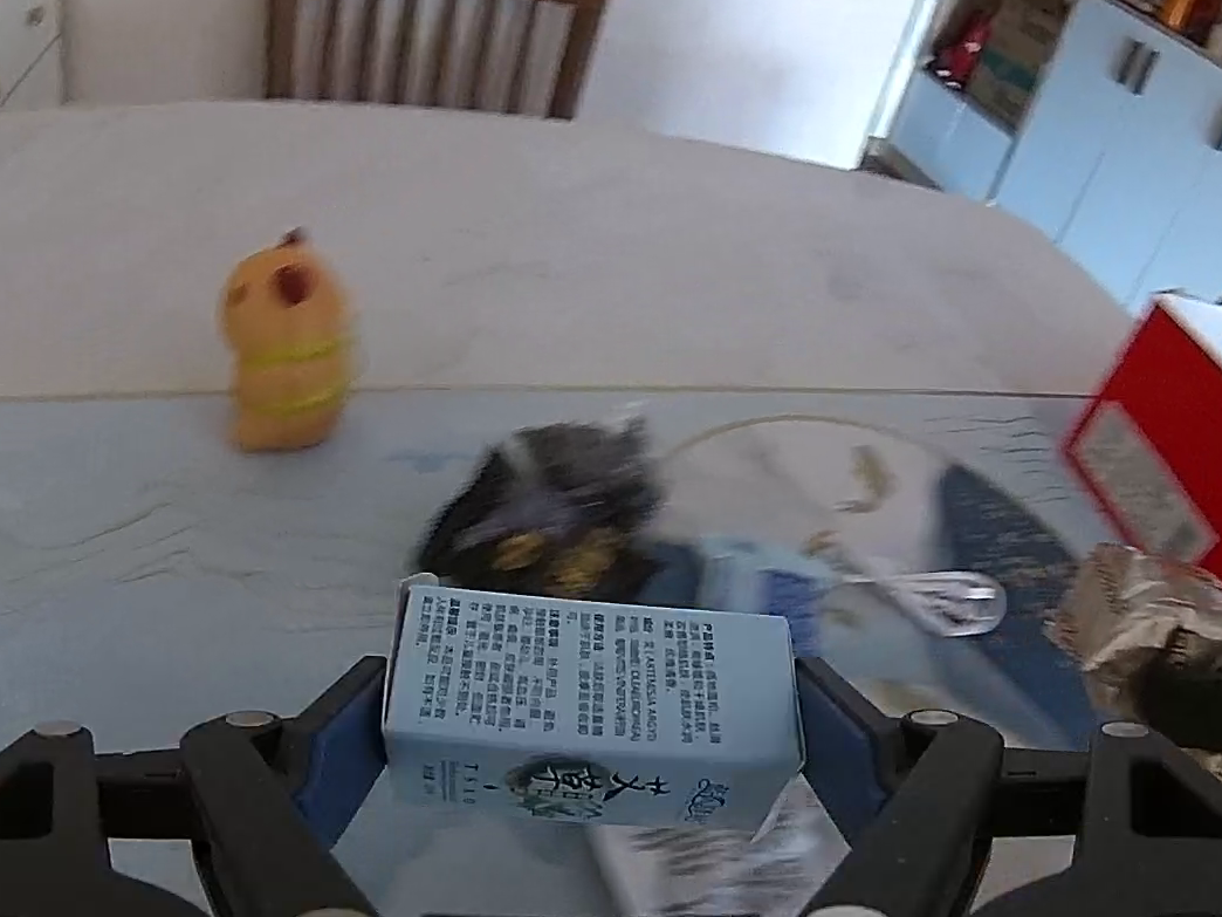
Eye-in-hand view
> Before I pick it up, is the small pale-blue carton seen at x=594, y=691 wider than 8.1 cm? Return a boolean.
false
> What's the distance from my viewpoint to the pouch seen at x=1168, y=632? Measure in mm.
183 mm
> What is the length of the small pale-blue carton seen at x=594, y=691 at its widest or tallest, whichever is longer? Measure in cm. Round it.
6 cm
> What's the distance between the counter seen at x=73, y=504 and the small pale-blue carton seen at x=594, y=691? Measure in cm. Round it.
23 cm
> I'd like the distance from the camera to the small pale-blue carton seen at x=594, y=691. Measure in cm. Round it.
13 cm
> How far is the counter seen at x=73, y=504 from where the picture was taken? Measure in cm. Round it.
27 cm
